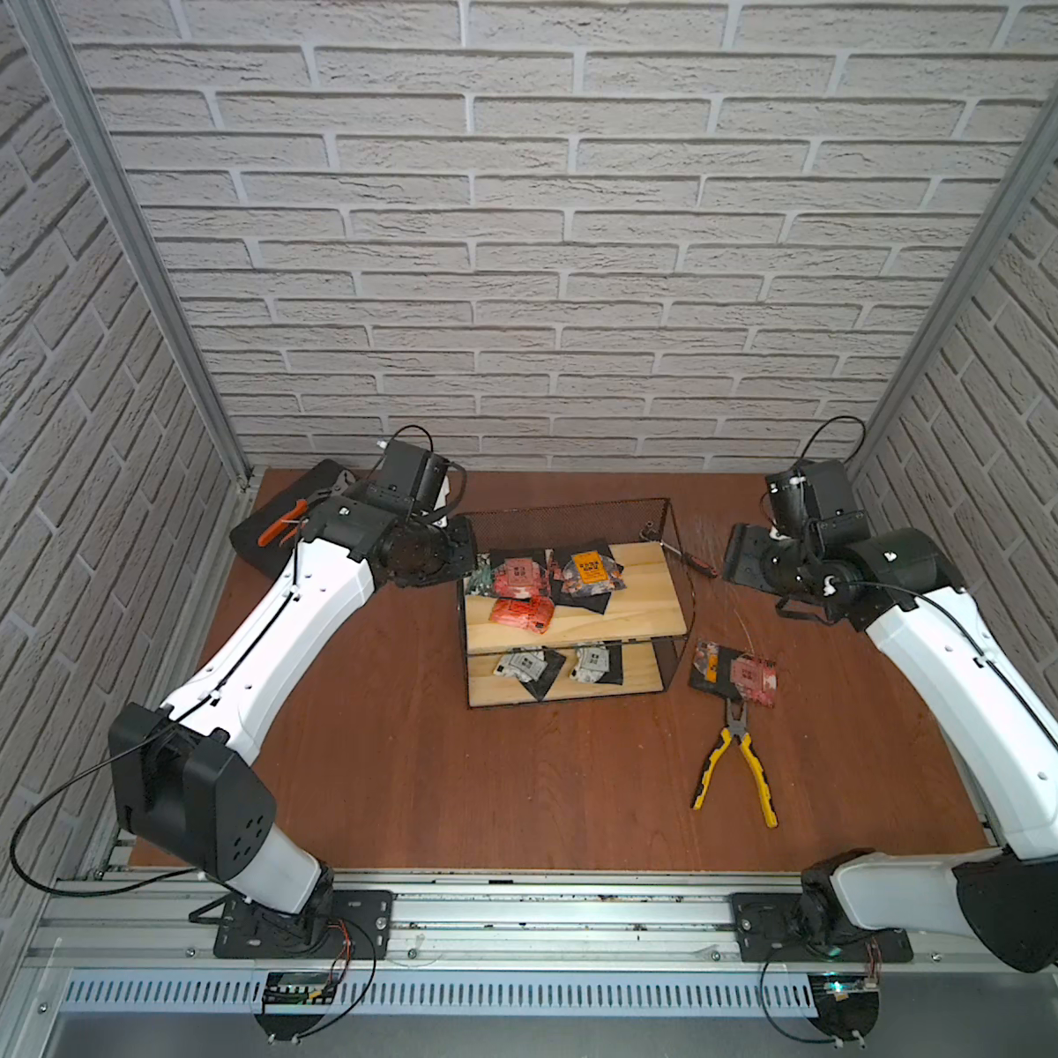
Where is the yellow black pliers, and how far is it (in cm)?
(735, 710), 92.3 cm
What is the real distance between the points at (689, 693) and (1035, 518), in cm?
50.3
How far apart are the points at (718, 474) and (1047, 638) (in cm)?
57.2
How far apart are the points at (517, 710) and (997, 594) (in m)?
0.690
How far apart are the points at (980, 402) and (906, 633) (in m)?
0.649
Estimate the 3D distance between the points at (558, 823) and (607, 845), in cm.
6.7
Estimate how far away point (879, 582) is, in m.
0.488
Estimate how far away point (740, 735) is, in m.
0.892
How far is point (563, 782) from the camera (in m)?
0.869
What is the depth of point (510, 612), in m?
0.830
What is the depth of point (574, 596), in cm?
84.1
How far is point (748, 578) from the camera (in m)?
0.681
